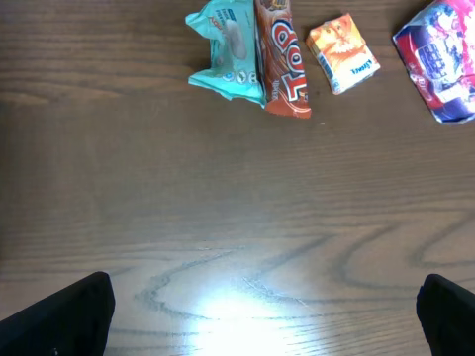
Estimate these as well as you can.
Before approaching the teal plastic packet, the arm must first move 3.8 centimeters left and 7.0 centimeters up.
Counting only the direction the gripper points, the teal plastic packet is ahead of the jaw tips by 28.2 centimeters.
